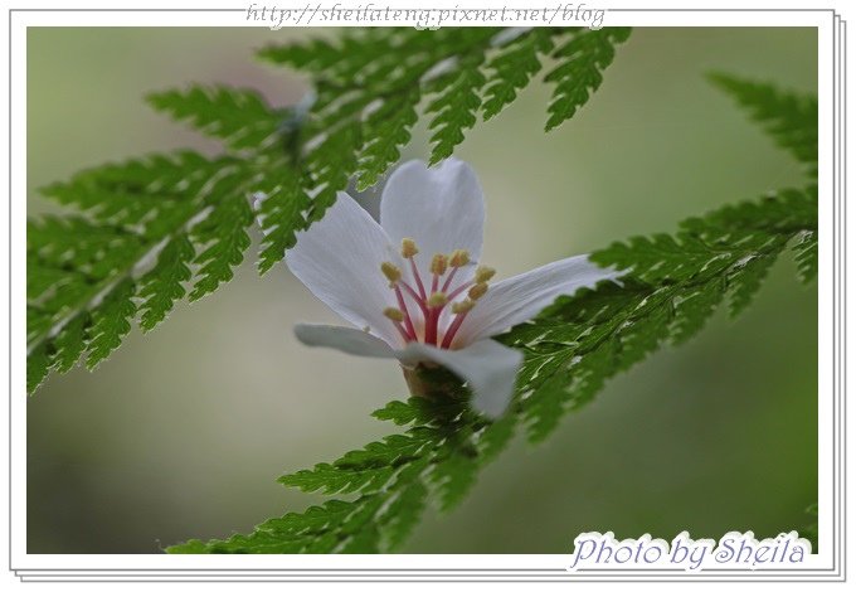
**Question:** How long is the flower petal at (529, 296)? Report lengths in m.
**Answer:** 0.021 m

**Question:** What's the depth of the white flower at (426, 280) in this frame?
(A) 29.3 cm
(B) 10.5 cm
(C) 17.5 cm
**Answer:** (C)

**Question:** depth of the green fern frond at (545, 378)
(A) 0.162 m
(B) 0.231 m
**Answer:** (A)

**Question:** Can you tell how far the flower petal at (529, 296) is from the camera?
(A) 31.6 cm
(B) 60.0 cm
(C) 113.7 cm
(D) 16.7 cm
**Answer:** (D)

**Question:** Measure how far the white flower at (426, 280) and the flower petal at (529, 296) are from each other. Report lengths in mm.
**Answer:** 15 mm

